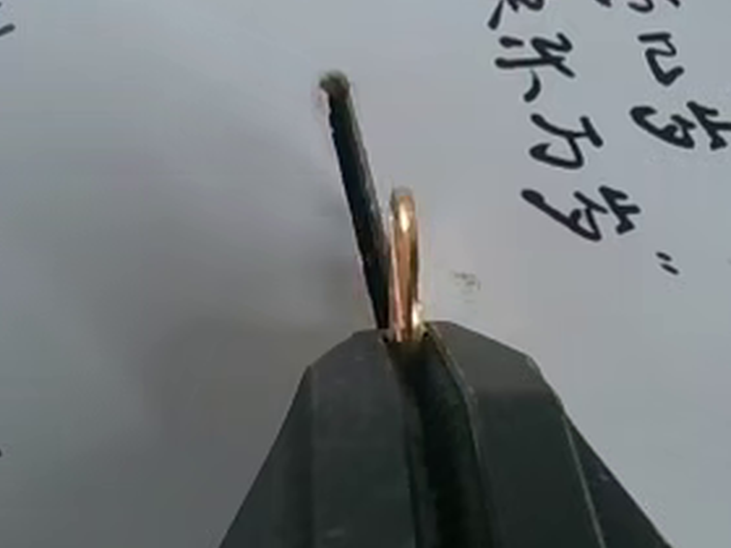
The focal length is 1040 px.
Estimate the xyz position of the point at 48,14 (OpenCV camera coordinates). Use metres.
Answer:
(-0.041, -0.034, 0.135)

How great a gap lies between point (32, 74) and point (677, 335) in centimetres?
8.6

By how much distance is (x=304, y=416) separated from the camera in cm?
7.6

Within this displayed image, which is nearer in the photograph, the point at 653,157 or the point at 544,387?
the point at 544,387

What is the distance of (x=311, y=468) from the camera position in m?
0.07

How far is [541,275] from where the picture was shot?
0.13 metres

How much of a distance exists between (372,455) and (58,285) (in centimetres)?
5.8

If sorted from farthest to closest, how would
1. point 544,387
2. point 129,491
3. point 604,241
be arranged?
point 604,241
point 129,491
point 544,387

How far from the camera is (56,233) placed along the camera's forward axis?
0.12 meters

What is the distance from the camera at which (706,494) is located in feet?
0.39

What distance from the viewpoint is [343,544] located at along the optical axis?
0.07 meters

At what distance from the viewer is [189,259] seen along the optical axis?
0.12 meters

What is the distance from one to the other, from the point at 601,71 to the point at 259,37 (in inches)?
1.87

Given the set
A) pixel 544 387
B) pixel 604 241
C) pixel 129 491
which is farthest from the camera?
pixel 604 241

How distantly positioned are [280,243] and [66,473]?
0.04 meters

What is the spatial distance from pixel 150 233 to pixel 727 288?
0.236 feet

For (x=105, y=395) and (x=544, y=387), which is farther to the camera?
(x=105, y=395)

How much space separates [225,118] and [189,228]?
1.8 centimetres

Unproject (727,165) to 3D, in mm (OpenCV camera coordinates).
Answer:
(49, -15, 143)

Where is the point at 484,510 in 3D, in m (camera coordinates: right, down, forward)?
(0.008, 0.015, 0.067)

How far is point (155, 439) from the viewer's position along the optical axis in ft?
0.35

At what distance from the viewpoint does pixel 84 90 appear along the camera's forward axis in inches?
5.13

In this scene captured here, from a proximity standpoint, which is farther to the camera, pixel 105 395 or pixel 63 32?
pixel 63 32
